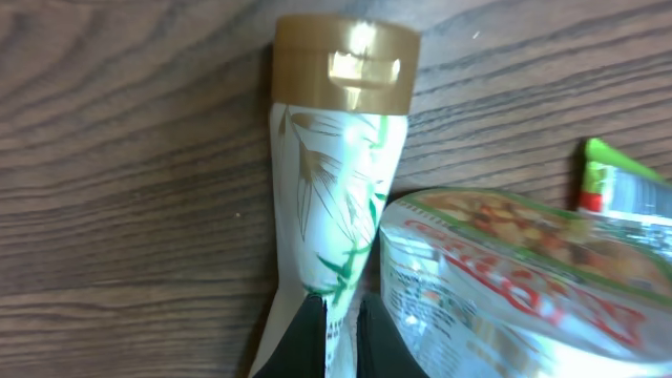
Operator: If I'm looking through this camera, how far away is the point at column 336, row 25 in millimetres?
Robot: 100 millimetres
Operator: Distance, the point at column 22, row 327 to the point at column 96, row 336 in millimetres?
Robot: 35 millimetres
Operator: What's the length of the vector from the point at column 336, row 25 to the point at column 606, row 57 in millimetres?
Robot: 127 millimetres
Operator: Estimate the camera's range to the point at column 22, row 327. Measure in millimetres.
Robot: 170 millimetres
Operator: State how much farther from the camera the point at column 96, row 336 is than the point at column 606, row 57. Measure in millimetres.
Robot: 26 millimetres
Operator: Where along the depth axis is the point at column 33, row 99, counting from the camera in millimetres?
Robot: 141 millimetres
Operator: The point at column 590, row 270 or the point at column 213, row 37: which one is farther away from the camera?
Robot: the point at column 213, row 37
